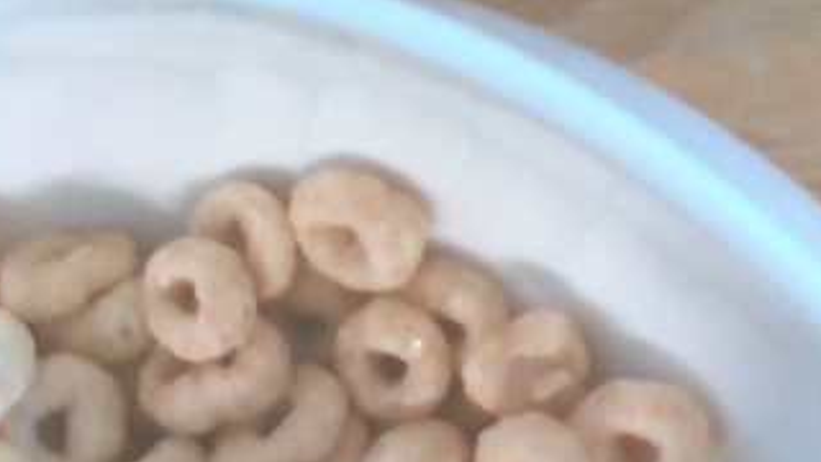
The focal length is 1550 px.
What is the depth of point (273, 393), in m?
0.154
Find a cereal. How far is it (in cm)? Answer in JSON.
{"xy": [391, 345], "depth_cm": 15.0}
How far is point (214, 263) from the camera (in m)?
0.150
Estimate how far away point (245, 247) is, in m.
0.156
